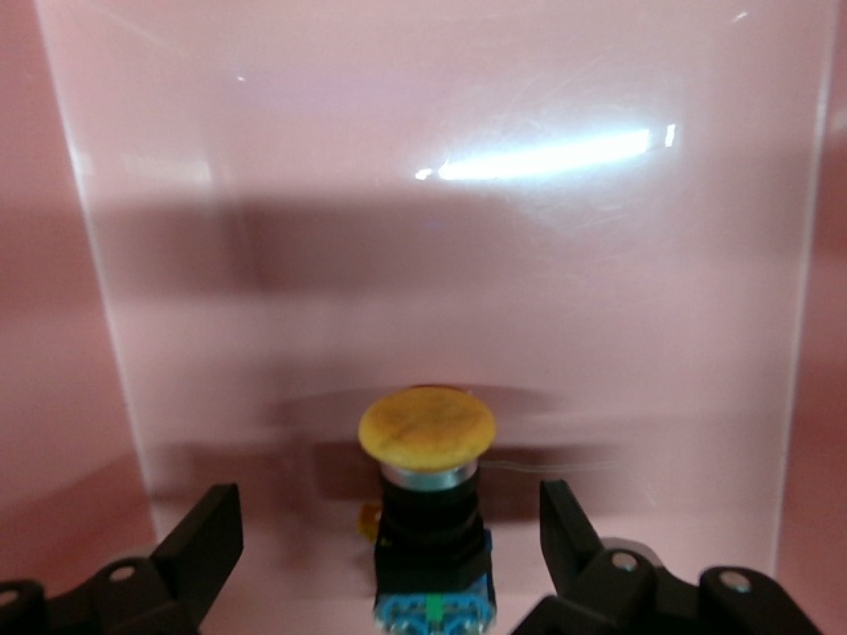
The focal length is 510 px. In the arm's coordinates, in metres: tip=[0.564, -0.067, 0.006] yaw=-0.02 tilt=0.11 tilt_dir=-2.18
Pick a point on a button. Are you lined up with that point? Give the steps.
Button: at (426, 509)
Where the gripper would land: (392, 505)
Error right in the picture ≈ 0.012 m
Error up in the picture ≈ 0.009 m
Picture right, in the arm's axes = (cos(yaw), sin(yaw)) = (cos(-0.02), sin(-0.02)) = (1.000, -0.020)
Picture up, in the arm's axes = (-sin(yaw), cos(yaw)) = (0.020, 1.000)
Move = error right × picture right + error up × picture up = 0.012 × (1.000, -0.020) + 0.009 × (0.020, 1.000) = (0.012, 0.009) m
Goal = tip + move = (0.564, -0.067) + (0.012, 0.009) = (0.576, -0.058) m
Length of the move = √(0.012² + 0.009²) = 0.015 m
Lined up (within 0.02 m)? 0.015 < 0.02, so yes
